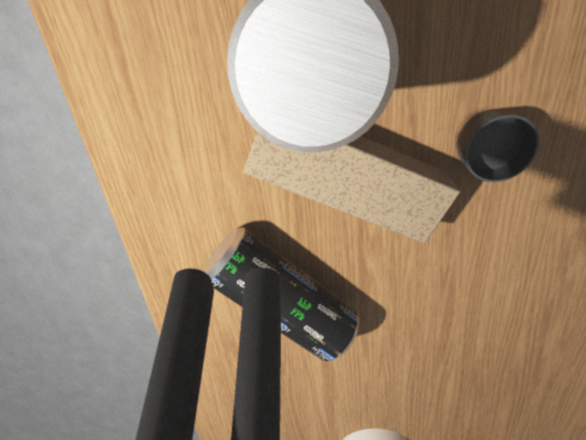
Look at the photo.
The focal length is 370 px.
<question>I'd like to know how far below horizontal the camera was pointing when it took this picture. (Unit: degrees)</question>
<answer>61</answer>
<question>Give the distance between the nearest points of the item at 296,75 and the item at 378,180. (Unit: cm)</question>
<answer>1</answer>
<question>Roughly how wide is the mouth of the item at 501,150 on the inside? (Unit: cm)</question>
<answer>4</answer>
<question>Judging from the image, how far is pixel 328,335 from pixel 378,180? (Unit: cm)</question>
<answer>14</answer>
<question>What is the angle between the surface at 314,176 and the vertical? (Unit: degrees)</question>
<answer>90</answer>
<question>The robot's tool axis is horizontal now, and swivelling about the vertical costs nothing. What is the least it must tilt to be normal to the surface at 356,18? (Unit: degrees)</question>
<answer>90</answer>
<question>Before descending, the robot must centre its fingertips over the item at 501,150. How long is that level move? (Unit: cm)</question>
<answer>15</answer>
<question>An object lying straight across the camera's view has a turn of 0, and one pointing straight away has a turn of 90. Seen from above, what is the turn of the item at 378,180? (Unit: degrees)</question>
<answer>22</answer>
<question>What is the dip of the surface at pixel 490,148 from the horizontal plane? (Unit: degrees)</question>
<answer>0</answer>
